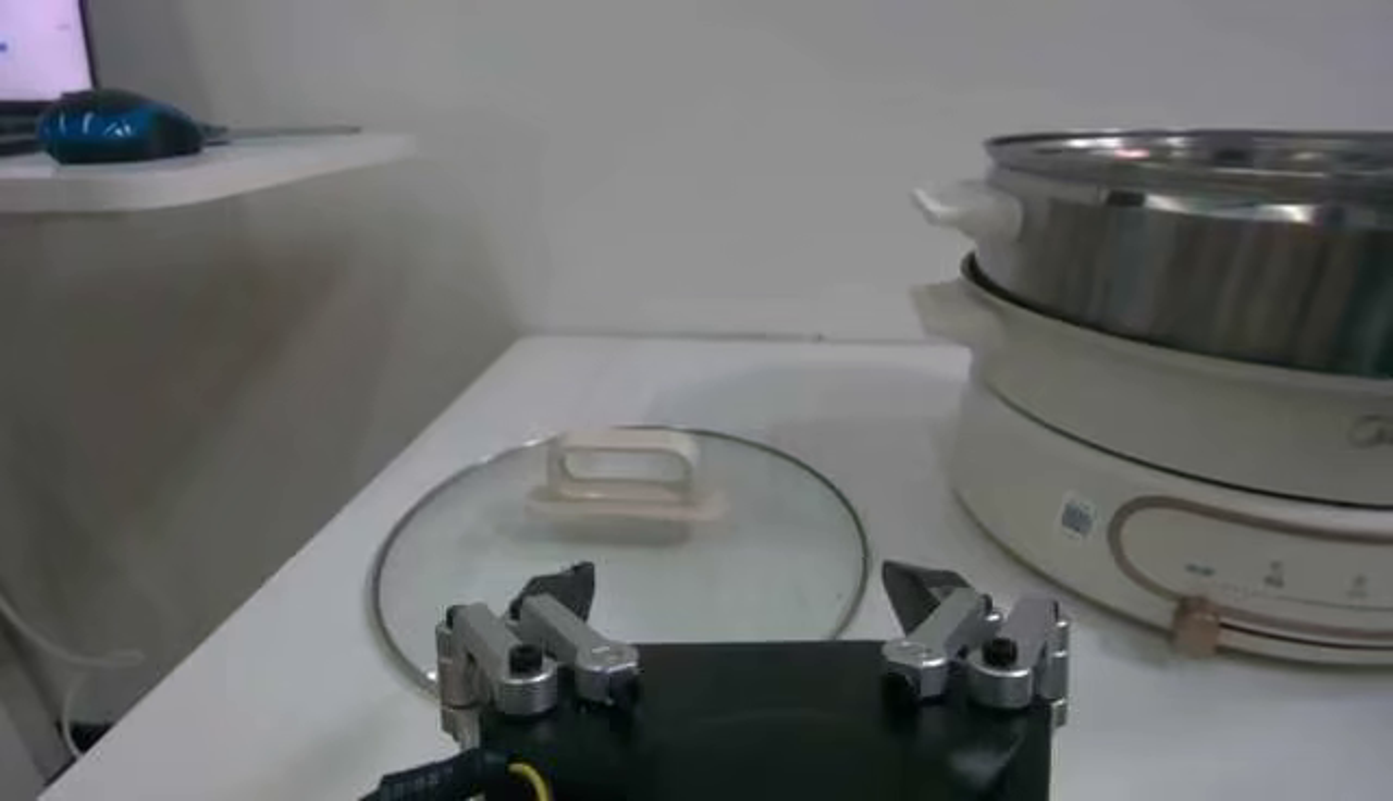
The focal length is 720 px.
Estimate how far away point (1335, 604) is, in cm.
30.4
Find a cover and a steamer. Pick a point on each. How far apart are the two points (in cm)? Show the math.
Cover: at (621, 534), depth ≈ 43.1 cm
Steamer: at (1176, 327), depth ≈ 29.5 cm
Gap in the image plane ≈ 26.9 cm
Depth gap = 43.1 − 29.5 = 13.6 cm
Distance = √(gap in the image plane² + depth gap²) = √(26.9² + 13.6²) = 30.1 cm
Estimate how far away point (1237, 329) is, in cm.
28.0
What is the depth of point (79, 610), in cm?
99.5
